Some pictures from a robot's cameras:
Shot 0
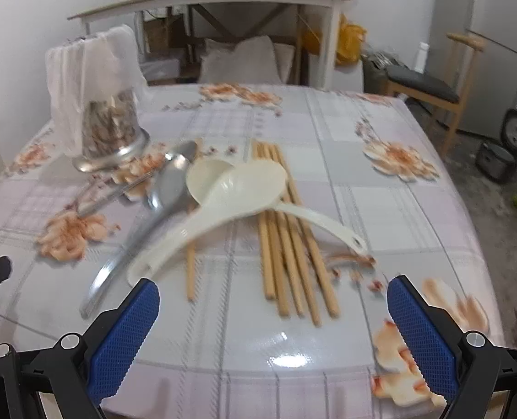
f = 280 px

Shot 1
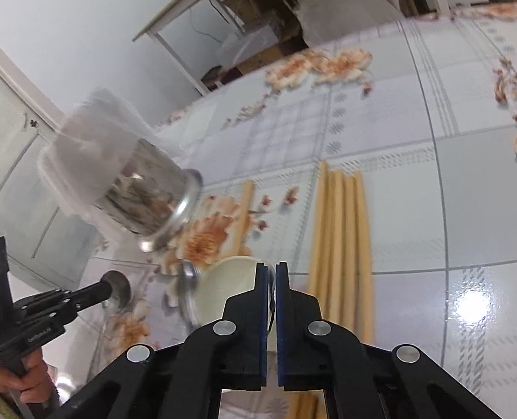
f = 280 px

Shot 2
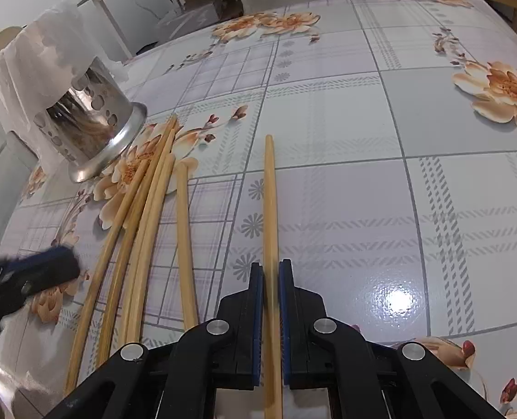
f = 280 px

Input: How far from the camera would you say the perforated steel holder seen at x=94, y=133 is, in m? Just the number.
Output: 0.230
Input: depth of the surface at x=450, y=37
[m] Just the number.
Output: 0.193
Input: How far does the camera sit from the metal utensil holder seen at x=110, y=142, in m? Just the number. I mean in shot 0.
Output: 0.309
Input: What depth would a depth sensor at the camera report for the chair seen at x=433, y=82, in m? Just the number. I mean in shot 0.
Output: 0.992
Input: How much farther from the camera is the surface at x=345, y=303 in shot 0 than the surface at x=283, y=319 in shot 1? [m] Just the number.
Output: 0.101
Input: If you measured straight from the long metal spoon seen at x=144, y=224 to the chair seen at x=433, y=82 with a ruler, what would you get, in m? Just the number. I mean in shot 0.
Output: 1.297
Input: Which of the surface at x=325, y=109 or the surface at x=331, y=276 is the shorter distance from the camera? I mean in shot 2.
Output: surface at x=331, y=276
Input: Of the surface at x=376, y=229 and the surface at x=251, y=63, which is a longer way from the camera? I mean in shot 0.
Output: surface at x=251, y=63
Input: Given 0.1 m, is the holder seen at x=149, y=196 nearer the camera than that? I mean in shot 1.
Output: No
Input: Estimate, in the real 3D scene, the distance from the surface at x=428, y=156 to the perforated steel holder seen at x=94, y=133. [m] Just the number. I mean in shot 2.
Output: 0.273
